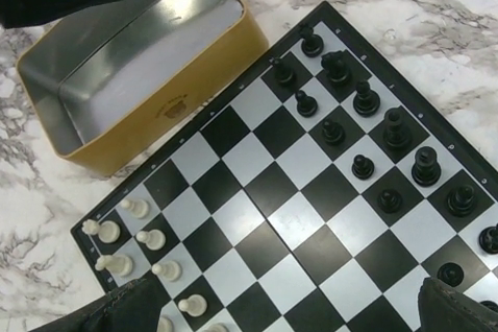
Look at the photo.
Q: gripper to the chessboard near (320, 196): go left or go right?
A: right
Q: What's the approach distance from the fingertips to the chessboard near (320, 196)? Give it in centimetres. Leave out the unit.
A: 14.7
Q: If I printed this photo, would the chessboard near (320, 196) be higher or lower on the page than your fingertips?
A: higher
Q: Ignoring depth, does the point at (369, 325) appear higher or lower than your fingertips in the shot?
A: lower
